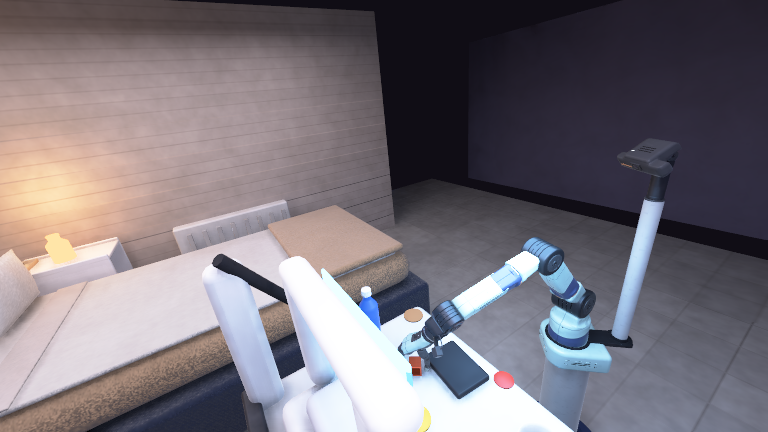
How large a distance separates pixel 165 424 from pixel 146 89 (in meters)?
2.583

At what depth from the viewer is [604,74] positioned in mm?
3867

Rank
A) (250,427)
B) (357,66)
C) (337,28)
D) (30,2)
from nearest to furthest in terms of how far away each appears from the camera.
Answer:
(250,427) → (30,2) → (337,28) → (357,66)

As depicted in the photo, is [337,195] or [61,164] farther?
[337,195]

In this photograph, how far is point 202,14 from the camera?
259.8 cm

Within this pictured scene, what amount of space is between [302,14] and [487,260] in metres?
3.285

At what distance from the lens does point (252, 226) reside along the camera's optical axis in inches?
123.56

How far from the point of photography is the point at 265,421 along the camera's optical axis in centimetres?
83.6

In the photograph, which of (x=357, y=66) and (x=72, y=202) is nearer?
(x=72, y=202)

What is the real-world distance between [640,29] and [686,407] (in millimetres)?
3980

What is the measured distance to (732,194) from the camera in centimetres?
321.1

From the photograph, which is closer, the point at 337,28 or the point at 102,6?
the point at 102,6

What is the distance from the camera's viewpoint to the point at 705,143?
128.88 inches

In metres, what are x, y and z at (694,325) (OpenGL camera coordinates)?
(2.322, -0.819, -2.181)

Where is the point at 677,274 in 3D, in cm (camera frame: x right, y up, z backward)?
(275.1, -54.8, -273.4)

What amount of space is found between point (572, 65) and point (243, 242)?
484.6cm

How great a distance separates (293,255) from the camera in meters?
2.170

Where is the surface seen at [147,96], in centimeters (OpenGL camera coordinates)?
(-206.5, 104.4, -254.7)

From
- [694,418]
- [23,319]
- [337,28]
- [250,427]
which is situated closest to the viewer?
[250,427]

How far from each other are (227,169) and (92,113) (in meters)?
1.058

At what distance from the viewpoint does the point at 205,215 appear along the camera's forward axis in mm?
3031

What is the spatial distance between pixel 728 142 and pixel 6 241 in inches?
268.87

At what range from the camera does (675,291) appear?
2.531 meters
